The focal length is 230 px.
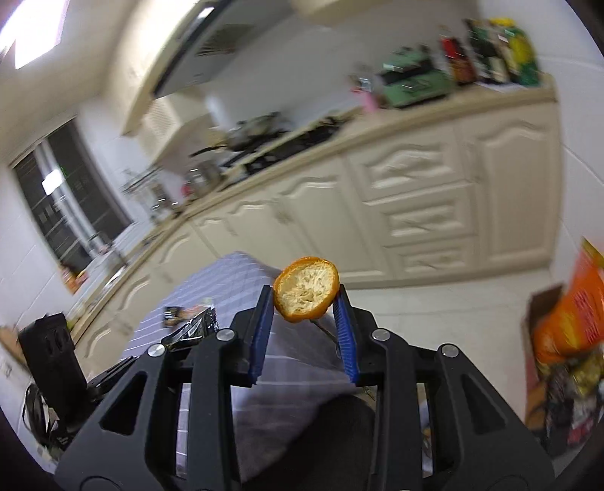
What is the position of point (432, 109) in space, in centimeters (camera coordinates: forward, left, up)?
(55.3, -38.9, 37.6)

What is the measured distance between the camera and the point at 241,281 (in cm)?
47.9

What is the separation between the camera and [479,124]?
48.8 centimetres

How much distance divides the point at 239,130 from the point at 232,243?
2.316 feet

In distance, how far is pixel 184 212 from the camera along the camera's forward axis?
63.85 inches

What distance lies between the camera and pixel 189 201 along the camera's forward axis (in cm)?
204.3

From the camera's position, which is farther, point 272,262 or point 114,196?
point 114,196

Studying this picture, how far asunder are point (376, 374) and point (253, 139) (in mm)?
1302

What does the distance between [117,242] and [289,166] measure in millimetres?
1692

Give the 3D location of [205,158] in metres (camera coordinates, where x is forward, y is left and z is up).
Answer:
(1.816, 0.853, 0.653)

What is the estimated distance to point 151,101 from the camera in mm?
1274

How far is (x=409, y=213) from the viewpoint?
0.807m

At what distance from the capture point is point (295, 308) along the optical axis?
0.107m

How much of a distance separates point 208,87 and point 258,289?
5.491ft

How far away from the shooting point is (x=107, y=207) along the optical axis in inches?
59.36

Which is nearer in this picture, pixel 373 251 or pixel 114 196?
pixel 373 251

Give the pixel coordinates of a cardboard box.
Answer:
[544,306]

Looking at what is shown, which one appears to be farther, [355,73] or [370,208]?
[355,73]
